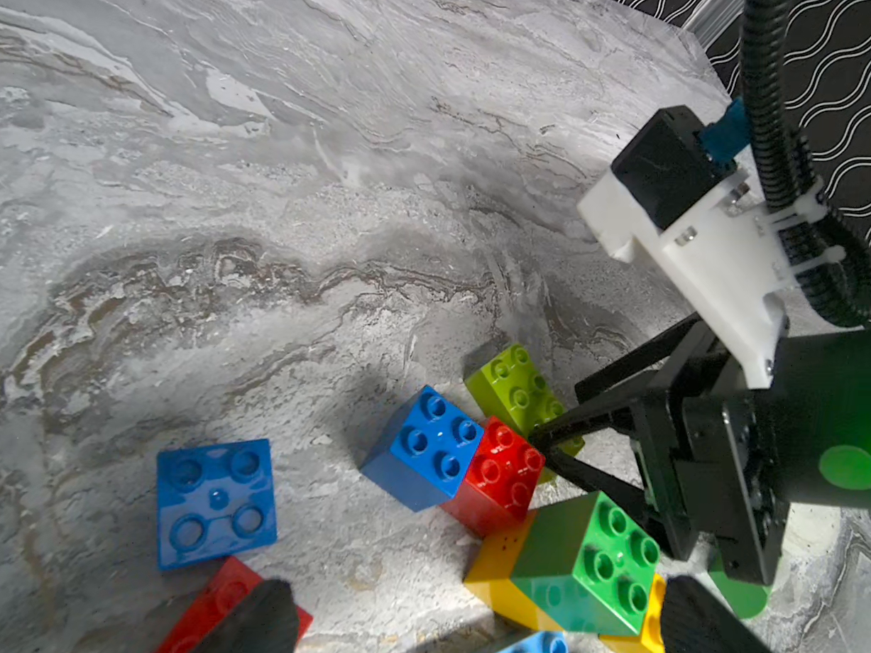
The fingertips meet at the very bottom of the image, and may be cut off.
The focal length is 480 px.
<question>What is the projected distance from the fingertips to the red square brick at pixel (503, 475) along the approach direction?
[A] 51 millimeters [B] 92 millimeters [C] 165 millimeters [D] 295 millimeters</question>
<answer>B</answer>
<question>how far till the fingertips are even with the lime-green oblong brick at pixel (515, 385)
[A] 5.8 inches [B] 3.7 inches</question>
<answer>A</answer>
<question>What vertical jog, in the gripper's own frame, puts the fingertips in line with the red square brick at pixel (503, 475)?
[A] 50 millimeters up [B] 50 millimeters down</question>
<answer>B</answer>
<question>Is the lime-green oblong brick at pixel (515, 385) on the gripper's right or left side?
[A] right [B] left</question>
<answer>A</answer>
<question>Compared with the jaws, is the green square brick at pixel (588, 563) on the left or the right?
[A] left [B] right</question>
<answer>B</answer>
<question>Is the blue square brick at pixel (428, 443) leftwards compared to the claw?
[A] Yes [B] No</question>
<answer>A</answer>
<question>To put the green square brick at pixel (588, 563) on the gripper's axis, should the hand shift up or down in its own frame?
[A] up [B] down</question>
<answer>B</answer>
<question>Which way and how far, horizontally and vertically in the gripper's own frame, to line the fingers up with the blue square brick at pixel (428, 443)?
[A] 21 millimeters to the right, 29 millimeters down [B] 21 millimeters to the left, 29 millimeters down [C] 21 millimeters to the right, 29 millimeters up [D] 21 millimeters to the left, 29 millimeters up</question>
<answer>B</answer>
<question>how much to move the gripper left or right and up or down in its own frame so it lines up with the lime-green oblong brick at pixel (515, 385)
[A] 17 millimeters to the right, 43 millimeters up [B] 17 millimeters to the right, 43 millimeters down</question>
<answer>B</answer>
